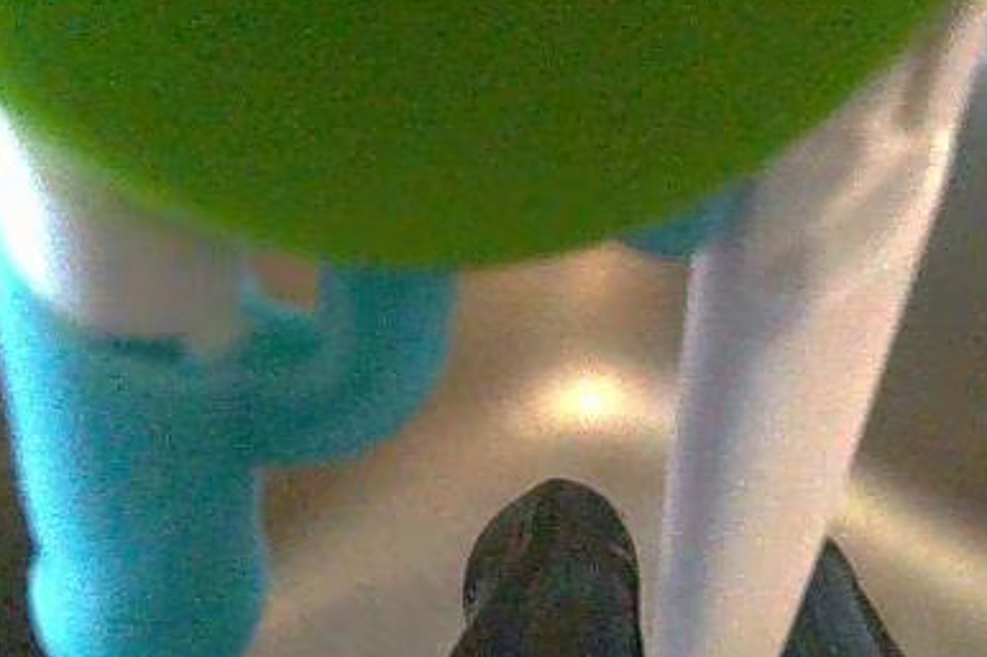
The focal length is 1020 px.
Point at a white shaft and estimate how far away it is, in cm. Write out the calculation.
Pixel: (796, 302)
Endpoints: (689, 309), (881, 372)
Span in pixels = sqrt((881 - 689)^2 + (372 - 309)^2) = 202 px
Actual span: about 1.1 cm
Depth = focal length * actual span / span in pixels = 1020 * 1.1 / 202 = 5.6 cm
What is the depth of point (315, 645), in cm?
24.0
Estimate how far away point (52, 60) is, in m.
0.045
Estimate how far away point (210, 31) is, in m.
0.045
